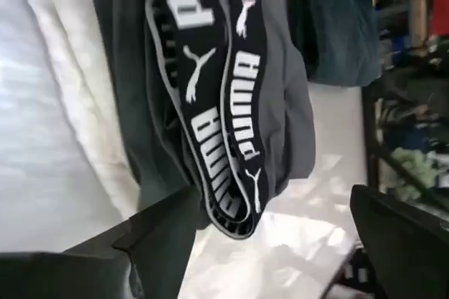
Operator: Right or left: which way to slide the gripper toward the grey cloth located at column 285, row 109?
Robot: right
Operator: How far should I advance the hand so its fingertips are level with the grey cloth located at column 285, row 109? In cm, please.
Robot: 12.3 centimeters
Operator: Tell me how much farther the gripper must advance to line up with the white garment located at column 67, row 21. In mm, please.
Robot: 98 millimeters
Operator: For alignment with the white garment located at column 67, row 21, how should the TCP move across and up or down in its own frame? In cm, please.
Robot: 13.1 centimeters left, 7.7 centimeters up
